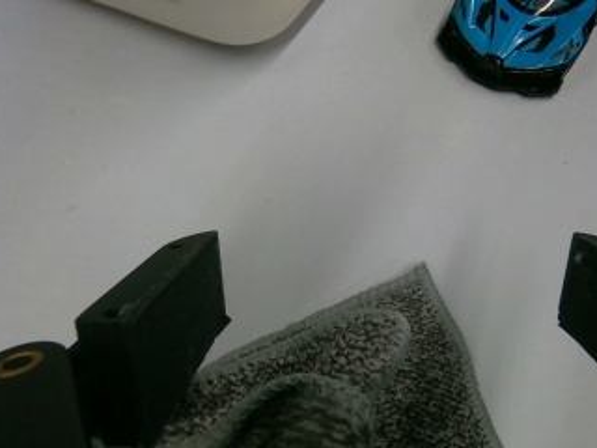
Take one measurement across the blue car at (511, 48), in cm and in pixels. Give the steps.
True size ≈ 6.6 cm
Edge pixels: (443, 48), (583, 48)
Size in pixels = 583 - 443 = 140 px
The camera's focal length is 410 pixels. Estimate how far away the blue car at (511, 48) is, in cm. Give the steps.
Distance from the camera = focal length × true size / size in pixels = 410 × 6.6 / 140 = 19.3 cm
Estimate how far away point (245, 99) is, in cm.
19.7
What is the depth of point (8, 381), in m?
0.055
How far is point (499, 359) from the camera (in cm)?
15.0
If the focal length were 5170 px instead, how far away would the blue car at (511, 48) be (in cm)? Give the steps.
Distance from the camera = focal length × true size / size in pixels = 5170 × 6.6 / 140 = 243.7 cm
